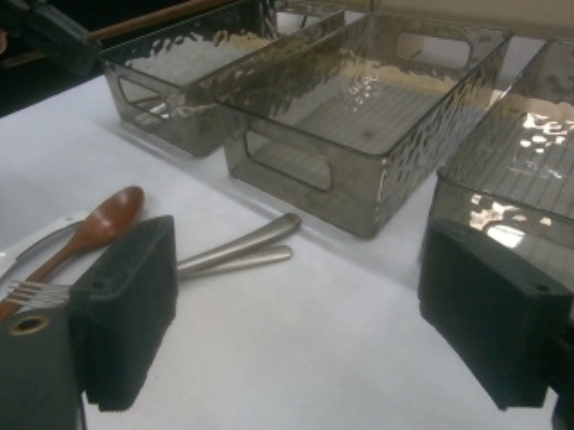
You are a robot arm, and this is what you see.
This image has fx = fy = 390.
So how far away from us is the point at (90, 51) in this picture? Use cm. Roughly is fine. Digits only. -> 25
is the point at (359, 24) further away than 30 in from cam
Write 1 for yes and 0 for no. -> 0
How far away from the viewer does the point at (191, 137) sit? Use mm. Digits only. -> 369
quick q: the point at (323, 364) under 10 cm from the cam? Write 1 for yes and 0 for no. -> 0
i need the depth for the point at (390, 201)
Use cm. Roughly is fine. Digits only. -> 29
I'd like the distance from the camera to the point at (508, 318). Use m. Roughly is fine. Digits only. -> 0.07
